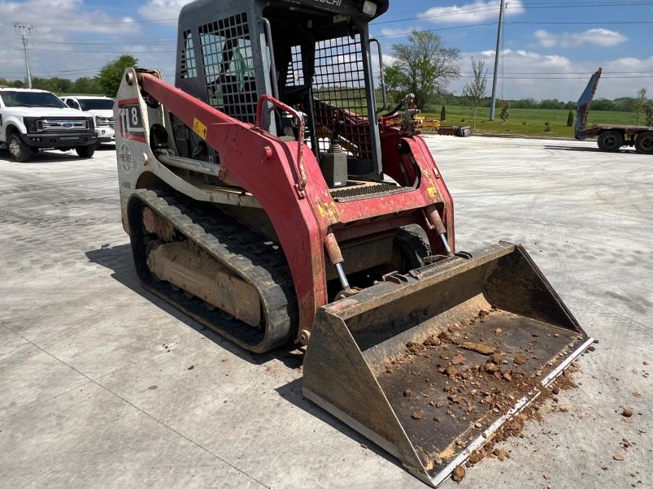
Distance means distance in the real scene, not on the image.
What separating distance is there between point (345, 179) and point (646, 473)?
9.39ft

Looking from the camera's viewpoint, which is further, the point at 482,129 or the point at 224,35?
the point at 482,129

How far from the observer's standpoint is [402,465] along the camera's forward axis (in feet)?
8.30

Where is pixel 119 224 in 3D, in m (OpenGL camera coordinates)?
(-3.01, 0.30, -7.45)

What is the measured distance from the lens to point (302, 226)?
10.6 feet

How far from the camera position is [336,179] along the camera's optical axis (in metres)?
4.26

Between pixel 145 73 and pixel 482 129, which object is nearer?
pixel 145 73

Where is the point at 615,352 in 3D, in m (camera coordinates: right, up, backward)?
(2.12, -0.78, -3.69)

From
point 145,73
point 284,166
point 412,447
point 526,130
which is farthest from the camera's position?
point 526,130

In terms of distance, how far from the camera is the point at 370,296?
294 cm

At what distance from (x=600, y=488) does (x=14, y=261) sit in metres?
5.93

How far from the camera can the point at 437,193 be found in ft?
14.1

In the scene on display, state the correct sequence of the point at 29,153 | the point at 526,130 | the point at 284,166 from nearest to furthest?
the point at 284,166 → the point at 29,153 → the point at 526,130

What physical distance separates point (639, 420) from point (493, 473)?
3.52 ft

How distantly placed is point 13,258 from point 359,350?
4967 millimetres

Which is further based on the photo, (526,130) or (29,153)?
(526,130)

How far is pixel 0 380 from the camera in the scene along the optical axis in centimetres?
337

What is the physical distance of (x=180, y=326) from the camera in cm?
411

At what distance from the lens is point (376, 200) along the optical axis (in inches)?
147

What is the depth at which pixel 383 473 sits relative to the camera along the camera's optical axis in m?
2.49

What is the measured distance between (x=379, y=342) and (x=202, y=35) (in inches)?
117

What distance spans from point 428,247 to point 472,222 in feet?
11.4

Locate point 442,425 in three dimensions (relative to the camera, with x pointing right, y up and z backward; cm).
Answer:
(62, -96, -273)
